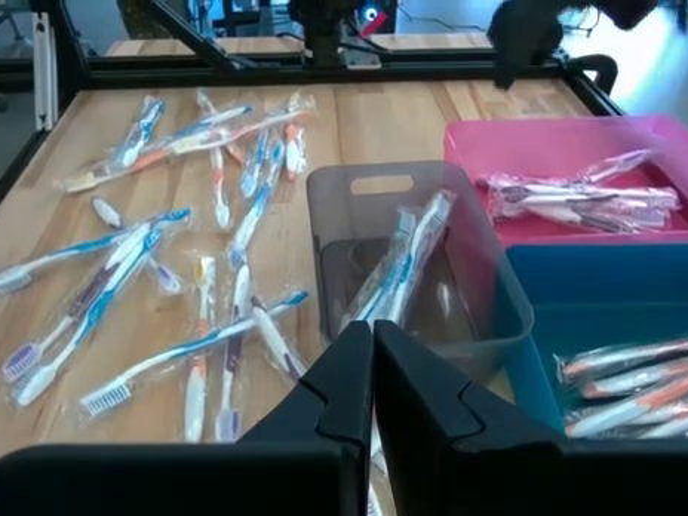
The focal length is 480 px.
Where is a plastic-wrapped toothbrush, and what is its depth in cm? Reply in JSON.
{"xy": [128, 257], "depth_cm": 42.9}
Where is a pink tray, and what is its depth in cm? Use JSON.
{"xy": [543, 147], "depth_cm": 52.0}
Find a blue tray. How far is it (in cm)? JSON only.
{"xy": [632, 294], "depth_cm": 40.5}
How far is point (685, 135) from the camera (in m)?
0.487
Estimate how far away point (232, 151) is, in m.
0.570
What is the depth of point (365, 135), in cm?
60.6
